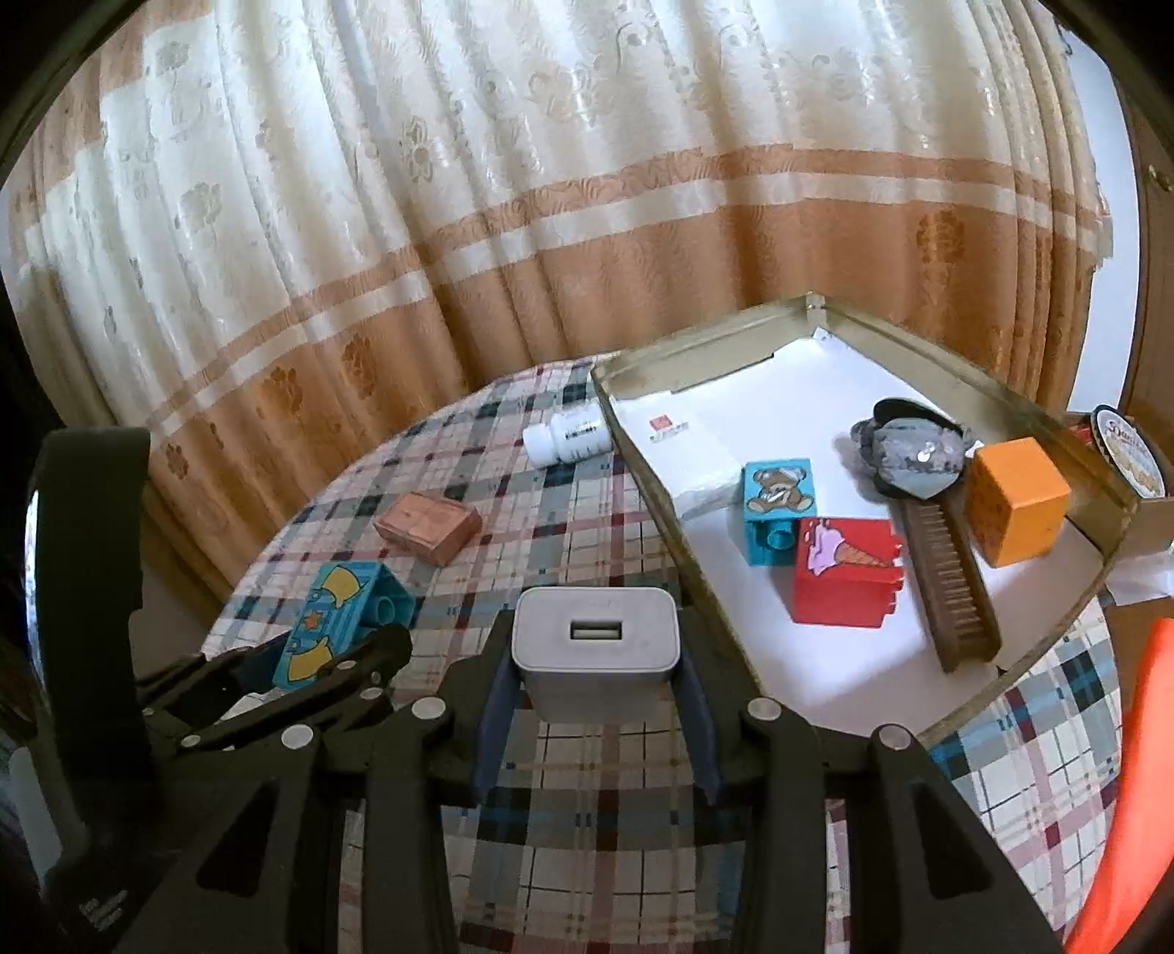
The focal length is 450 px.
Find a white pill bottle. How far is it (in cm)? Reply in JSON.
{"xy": [572, 435], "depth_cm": 28.9}
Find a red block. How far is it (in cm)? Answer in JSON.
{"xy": [850, 577], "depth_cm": 13.8}
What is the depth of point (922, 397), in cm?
22.5
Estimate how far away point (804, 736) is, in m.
0.066
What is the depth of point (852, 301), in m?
0.457
